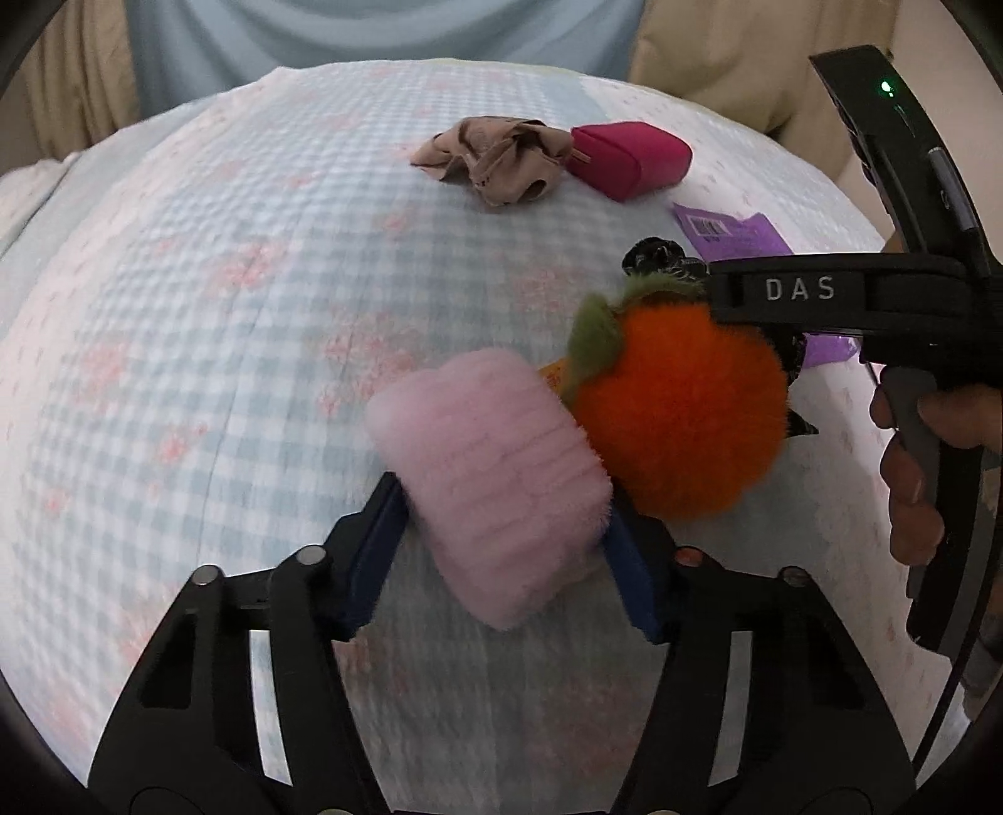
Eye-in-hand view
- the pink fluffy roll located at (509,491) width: 54 mm
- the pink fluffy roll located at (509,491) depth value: 99 mm
